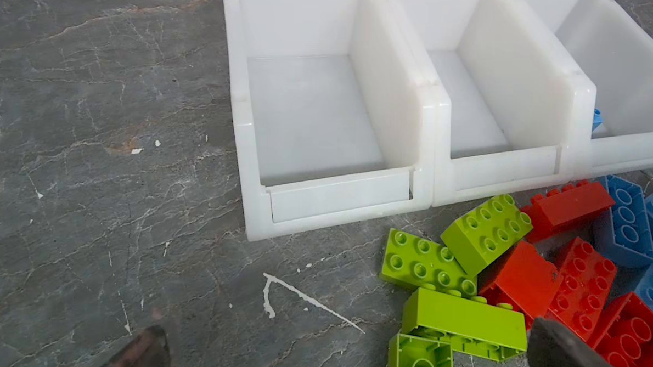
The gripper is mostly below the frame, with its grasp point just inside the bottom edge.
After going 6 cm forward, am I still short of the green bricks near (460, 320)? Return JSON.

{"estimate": true}

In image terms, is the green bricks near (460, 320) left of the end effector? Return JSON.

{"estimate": false}

